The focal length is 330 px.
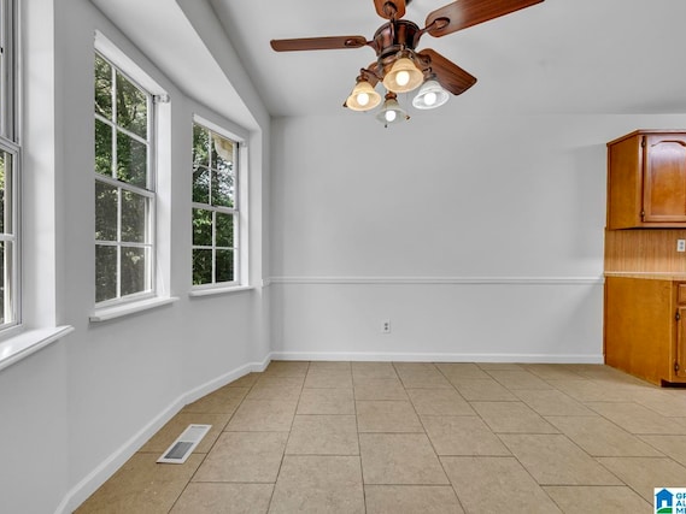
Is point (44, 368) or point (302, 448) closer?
point (44, 368)

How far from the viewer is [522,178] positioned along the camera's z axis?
339 cm

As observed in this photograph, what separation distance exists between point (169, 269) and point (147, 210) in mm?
404

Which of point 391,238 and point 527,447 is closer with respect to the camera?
point 527,447

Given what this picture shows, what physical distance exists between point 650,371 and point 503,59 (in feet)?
9.34

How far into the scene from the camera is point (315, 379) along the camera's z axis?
2890mm

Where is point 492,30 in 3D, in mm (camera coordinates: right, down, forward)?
(938, -1425, 2126)

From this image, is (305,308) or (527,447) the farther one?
(305,308)

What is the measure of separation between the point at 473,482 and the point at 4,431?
188 centimetres

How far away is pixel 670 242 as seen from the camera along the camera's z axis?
10.9 feet

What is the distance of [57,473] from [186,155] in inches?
75.7

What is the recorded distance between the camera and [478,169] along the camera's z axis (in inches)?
133

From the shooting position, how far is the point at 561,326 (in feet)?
11.2

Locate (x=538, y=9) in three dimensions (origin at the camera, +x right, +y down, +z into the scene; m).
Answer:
(1.12, -1.42, 1.94)

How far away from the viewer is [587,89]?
2.89 metres

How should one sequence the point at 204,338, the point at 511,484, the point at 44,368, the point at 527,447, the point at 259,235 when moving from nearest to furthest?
the point at 44,368, the point at 511,484, the point at 527,447, the point at 204,338, the point at 259,235

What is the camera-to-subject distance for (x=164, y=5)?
152 centimetres

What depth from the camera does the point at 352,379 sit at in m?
2.91

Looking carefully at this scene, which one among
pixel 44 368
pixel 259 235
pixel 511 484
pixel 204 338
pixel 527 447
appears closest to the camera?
pixel 44 368

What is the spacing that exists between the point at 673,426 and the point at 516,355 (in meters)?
1.29

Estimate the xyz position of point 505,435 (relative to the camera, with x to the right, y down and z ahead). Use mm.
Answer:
(984, 1082, 2050)

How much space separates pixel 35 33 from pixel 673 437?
12.5 feet

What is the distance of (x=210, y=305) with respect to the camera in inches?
102
